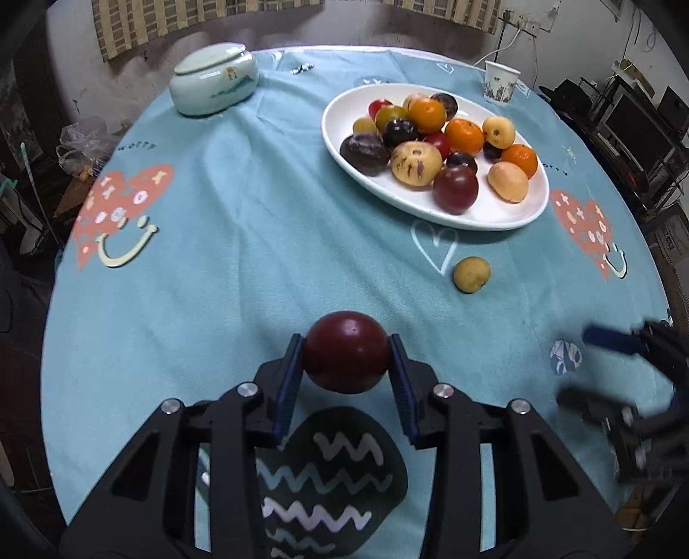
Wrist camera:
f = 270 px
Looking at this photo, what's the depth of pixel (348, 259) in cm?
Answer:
19.0 cm.
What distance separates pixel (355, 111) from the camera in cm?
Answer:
26.6 cm.
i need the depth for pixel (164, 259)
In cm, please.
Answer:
17.8 cm.
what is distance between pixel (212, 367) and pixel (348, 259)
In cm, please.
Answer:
12.1 cm.
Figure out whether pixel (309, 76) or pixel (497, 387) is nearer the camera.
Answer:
Pixel (497, 387).
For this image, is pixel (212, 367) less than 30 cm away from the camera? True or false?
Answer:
True.
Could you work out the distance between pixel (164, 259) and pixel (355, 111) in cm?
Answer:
25.3 cm.
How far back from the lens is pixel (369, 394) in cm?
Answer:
15.0 cm.
